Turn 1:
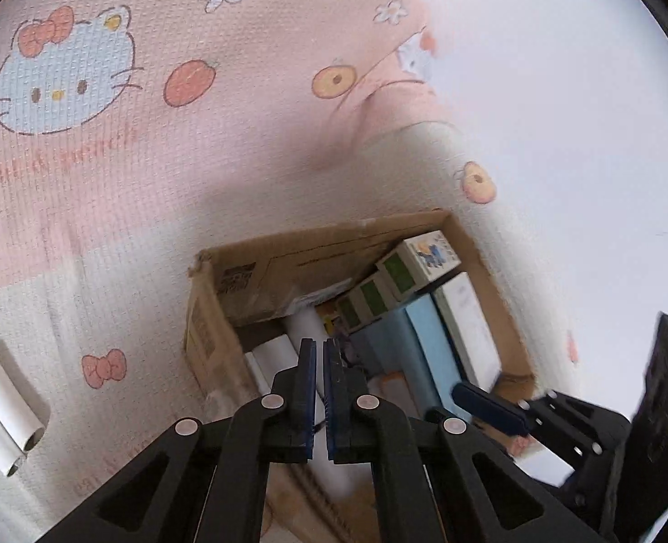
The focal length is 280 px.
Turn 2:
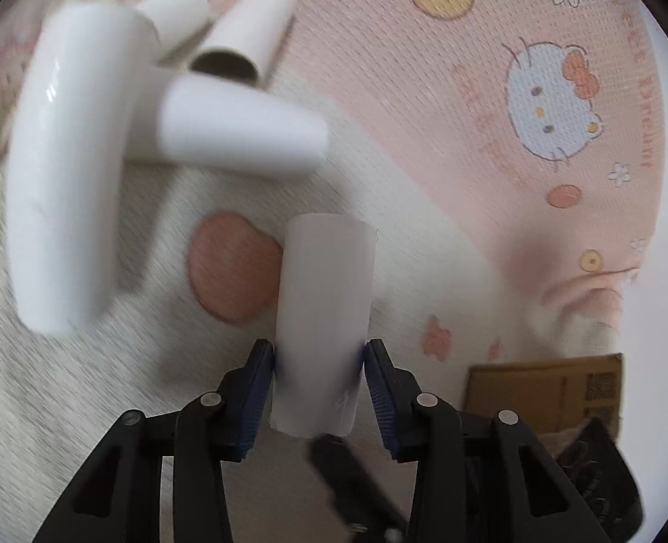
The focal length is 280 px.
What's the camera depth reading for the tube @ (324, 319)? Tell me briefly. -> About 11.3 centimetres from the camera.
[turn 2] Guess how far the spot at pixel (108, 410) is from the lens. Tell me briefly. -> Around 7.9 centimetres.
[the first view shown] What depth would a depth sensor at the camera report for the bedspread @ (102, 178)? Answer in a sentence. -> It's about 24.3 centimetres away.
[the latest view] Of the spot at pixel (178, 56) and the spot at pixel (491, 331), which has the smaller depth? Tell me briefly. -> Looks like the spot at pixel (178, 56).
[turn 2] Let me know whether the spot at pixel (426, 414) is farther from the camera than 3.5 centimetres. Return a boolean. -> True
